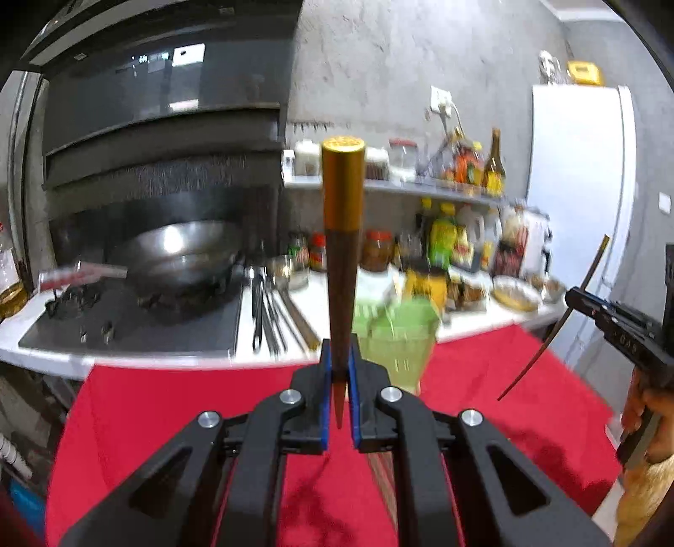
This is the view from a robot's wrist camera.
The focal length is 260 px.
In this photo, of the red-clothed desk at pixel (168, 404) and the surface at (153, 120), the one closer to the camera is the red-clothed desk at pixel (168, 404).
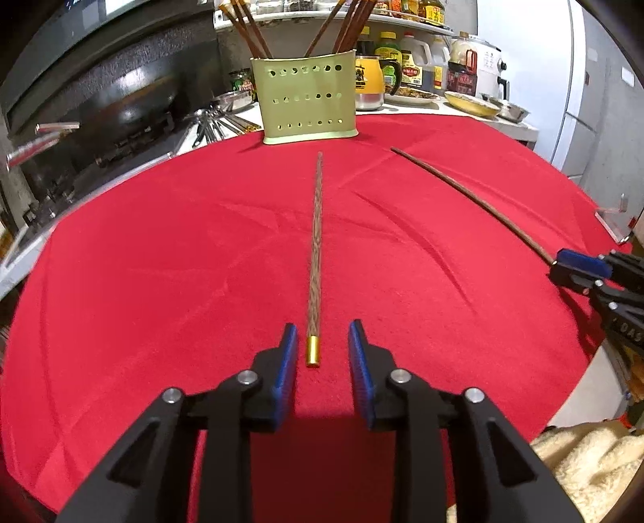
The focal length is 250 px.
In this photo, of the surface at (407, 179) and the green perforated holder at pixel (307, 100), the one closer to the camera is the surface at (407, 179).
